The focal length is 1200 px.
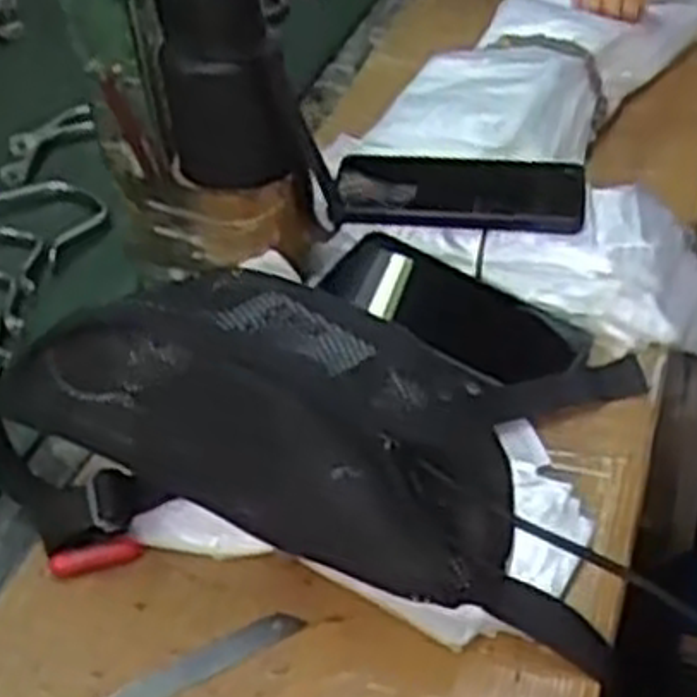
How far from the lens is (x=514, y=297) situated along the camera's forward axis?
0.771 meters

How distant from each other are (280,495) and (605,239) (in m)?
0.297

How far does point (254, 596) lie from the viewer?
61.9cm

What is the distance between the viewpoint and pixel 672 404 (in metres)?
0.742

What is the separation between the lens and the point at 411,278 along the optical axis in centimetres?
80.4

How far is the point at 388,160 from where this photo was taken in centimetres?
86.6

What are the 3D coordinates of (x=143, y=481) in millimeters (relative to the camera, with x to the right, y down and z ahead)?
(-106, 70, 631)

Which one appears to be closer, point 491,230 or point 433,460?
point 433,460

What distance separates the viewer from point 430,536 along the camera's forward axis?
21.69 inches

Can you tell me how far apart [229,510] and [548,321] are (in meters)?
0.264

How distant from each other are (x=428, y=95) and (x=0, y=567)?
486 mm

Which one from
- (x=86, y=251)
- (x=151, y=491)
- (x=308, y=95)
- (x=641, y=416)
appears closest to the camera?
(x=151, y=491)

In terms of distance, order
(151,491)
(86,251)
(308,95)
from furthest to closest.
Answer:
(308,95) → (86,251) → (151,491)

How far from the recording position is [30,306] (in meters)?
0.843

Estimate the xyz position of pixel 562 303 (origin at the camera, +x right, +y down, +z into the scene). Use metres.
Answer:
(0.135, -0.029, 0.756)

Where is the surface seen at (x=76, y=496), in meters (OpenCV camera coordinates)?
(-0.147, 0.082, 0.662)

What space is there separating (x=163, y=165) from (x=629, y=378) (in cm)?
30.8

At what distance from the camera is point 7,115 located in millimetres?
1084

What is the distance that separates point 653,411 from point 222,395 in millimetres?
268

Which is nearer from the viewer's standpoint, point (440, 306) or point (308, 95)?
point (440, 306)

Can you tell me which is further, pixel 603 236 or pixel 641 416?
pixel 603 236

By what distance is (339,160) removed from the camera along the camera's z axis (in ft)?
2.884

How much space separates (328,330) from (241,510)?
10.2 cm
